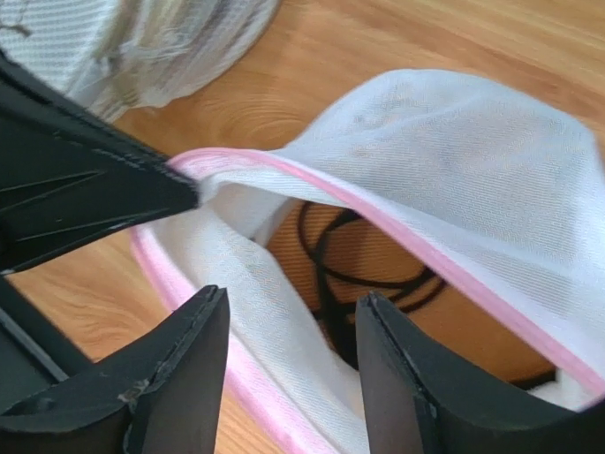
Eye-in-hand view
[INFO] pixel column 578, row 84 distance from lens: 28.2 cm
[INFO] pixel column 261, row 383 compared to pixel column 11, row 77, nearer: Pixel column 11, row 77
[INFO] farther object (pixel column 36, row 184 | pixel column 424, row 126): Pixel column 424, row 126
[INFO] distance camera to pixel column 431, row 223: 19.3 cm
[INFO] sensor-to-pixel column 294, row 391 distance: 21.4 cm
